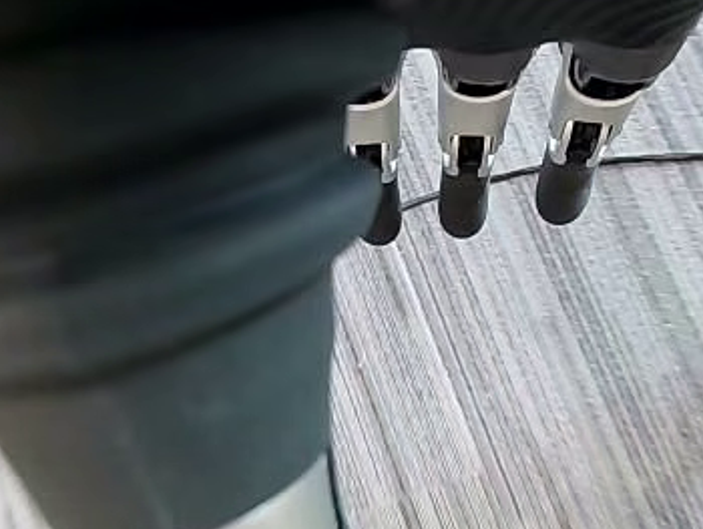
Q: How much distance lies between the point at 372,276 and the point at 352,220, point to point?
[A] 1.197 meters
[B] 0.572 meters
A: [B]
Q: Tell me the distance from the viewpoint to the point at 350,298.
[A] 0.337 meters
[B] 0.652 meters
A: [B]
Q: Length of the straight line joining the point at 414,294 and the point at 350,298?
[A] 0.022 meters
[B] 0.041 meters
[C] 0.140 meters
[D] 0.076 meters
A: [D]
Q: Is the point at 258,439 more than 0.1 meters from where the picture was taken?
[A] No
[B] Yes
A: [A]
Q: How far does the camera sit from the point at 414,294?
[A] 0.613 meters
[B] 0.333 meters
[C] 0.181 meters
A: [A]
